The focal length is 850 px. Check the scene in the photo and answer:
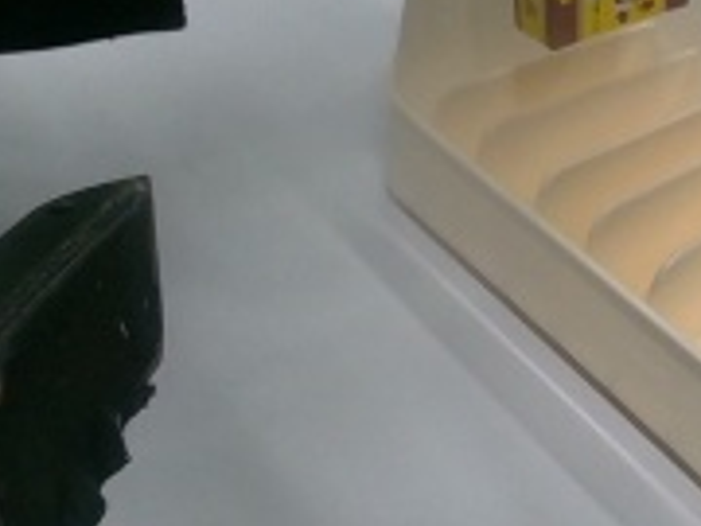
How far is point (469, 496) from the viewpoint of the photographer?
0.252 m

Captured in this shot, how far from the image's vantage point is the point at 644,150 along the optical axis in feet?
0.958

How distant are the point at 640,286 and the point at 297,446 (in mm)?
126

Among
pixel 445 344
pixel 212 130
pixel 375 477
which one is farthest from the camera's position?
pixel 212 130

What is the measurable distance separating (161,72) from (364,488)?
23.2 cm

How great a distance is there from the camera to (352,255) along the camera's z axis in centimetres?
32.1

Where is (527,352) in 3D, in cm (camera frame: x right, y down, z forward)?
(6.2, 3.1, 29.3)

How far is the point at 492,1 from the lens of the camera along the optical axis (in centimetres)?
33.3

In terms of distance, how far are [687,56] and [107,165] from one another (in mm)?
240

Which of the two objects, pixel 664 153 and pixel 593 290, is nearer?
pixel 593 290

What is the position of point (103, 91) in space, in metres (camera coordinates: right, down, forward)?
(-0.109, -0.077, 0.381)

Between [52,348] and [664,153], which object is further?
[664,153]

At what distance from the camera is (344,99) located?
1.305 feet

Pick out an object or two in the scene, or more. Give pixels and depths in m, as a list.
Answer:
- cream ribbed tray (609, 305): 0.253 m

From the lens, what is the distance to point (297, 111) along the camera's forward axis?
15.22 inches

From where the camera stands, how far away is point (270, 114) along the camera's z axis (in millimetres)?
381

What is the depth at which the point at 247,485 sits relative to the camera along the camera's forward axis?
0.249 metres
